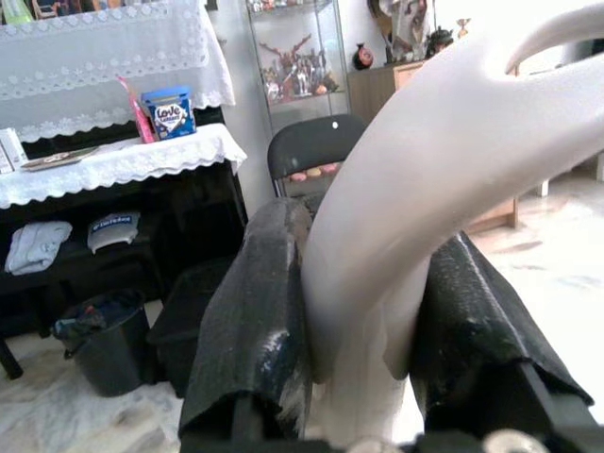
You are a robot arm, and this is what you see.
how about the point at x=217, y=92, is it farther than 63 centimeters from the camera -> yes
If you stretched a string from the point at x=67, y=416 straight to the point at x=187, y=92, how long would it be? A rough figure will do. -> 110 centimeters
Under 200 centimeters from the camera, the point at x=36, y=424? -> yes
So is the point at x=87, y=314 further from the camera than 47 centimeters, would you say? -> yes
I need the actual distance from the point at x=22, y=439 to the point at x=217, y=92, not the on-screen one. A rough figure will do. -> 130 centimeters
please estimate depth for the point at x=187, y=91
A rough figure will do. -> 128 centimeters
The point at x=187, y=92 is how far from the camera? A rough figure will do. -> 128 centimeters
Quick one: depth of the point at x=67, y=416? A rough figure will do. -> 115 centimeters
